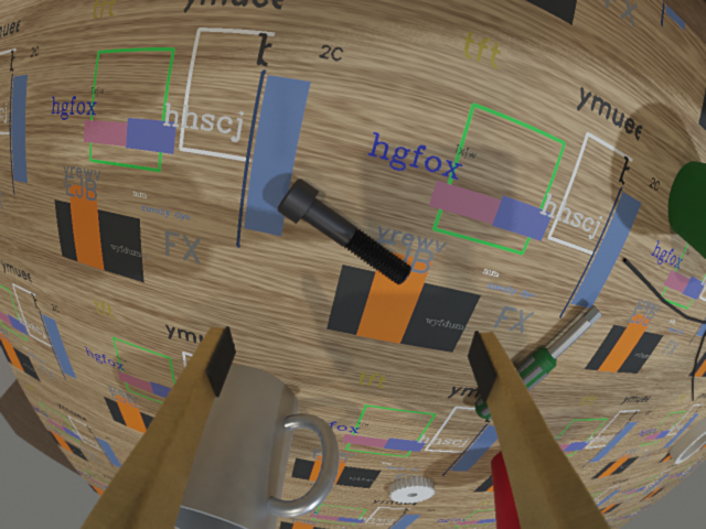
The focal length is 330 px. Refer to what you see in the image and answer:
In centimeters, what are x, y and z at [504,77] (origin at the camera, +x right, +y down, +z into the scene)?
(7.1, -8.7, 12.8)

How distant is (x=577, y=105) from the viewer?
5.09 inches

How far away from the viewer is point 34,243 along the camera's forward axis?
6.85 inches

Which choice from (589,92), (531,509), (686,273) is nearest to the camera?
(531,509)

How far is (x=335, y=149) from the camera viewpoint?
0.147 m

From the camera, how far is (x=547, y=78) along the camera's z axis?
0.125 m

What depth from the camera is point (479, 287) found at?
0.178m

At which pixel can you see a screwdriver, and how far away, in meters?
(546,357), 0.184 meters

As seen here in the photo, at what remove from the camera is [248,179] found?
155mm

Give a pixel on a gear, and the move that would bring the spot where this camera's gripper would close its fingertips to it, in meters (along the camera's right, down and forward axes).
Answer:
(412, 489), offset (0.058, 0.196, 0.173)

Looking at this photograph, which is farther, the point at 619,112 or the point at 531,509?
the point at 619,112

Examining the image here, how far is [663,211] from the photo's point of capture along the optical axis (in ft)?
0.490

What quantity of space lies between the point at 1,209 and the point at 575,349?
1.517ft

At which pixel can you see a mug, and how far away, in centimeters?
[252, 456], 15.6 centimeters

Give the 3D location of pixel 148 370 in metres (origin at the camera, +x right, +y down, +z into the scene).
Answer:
(-0.163, 0.085, 0.222)

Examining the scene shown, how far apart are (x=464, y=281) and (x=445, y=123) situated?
85mm

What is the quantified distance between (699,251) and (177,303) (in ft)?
1.091

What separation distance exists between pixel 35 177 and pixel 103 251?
80mm

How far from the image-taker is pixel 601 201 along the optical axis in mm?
151

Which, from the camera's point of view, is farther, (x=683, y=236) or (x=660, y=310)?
(x=660, y=310)

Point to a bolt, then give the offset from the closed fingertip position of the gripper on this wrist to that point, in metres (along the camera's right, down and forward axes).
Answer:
(341, 230), offset (-0.005, -0.039, 0.052)
